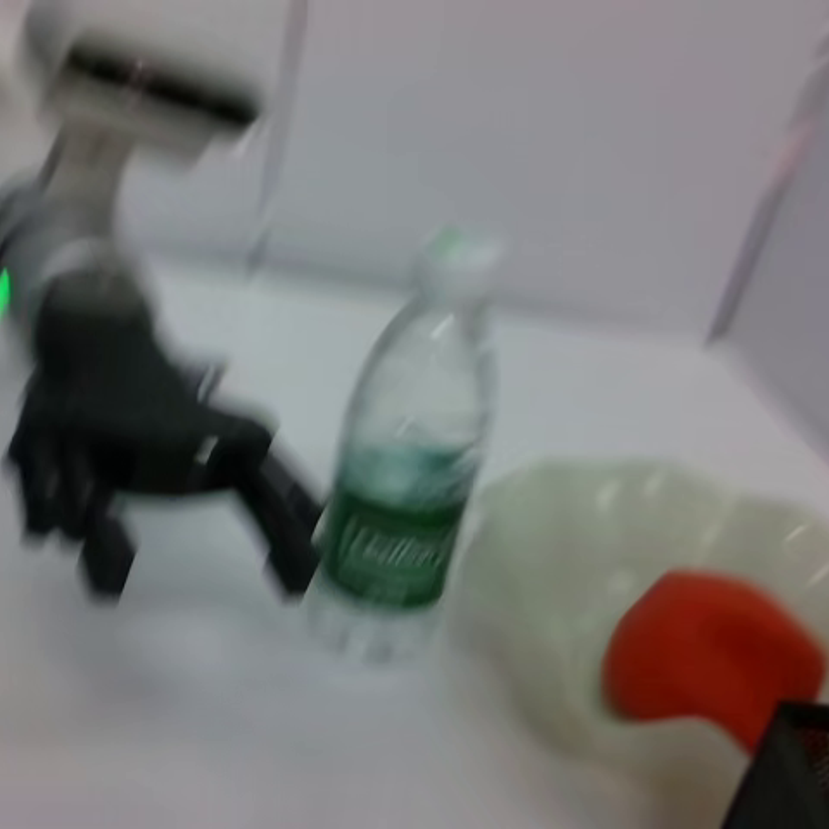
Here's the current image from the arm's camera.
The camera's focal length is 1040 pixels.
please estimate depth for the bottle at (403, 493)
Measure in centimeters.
~41.5 centimeters.

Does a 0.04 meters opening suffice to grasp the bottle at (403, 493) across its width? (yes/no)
No.

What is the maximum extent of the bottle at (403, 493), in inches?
~7.2 inches.

